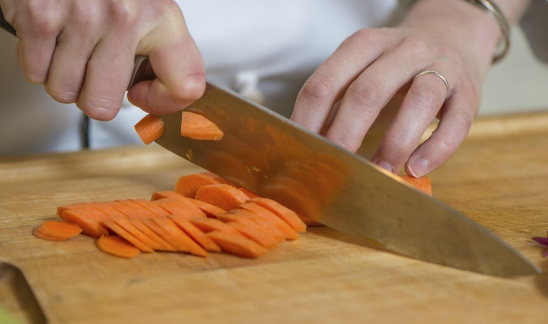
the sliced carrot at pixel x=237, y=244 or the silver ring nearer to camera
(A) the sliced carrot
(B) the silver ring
A
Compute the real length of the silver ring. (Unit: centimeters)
2.0 cm
